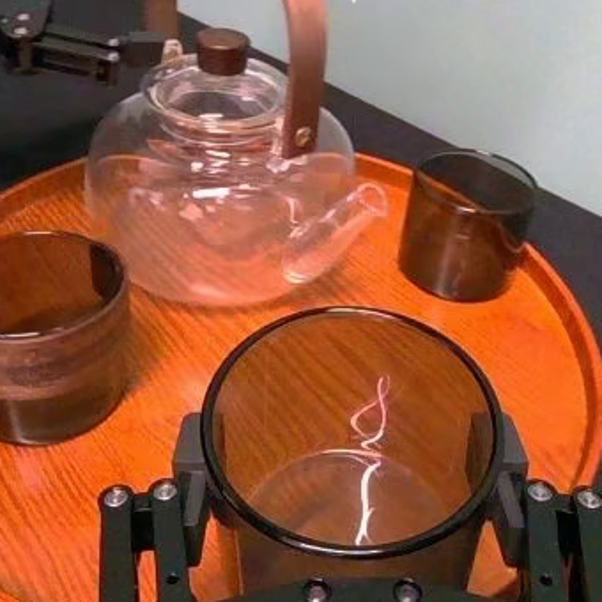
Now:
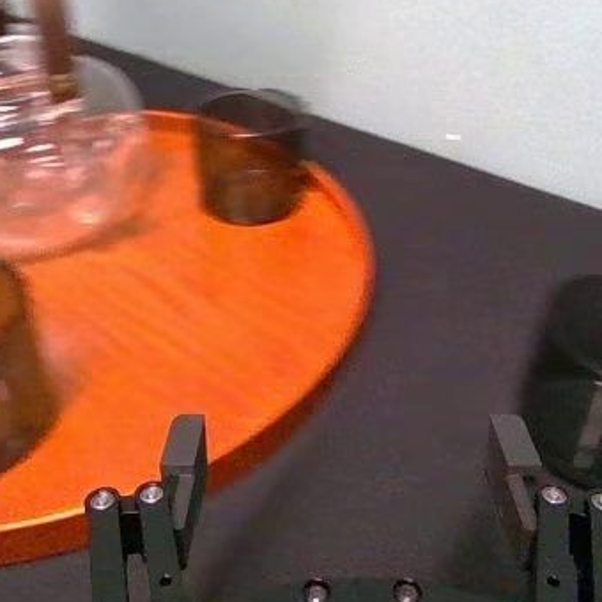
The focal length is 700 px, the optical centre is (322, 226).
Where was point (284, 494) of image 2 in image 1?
out of view
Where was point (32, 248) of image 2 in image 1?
[229, 300]
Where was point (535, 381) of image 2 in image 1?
out of view
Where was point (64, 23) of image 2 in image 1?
[319, 76]
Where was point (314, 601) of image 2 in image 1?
on the gripper
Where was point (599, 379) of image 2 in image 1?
out of view
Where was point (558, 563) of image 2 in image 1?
on the gripper
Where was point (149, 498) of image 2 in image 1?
on the gripper
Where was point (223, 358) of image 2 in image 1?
hidden
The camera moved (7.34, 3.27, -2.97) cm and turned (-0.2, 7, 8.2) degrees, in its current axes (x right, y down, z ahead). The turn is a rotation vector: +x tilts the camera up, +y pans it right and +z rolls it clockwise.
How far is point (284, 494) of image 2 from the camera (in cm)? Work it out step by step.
Same point in image 1: out of view, so can't triangulate
Estimated depth ≈ 26.3 cm
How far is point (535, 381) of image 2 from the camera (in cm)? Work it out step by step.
Same point in image 1: out of view, so can't triangulate
Estimated depth ≈ 27.7 cm
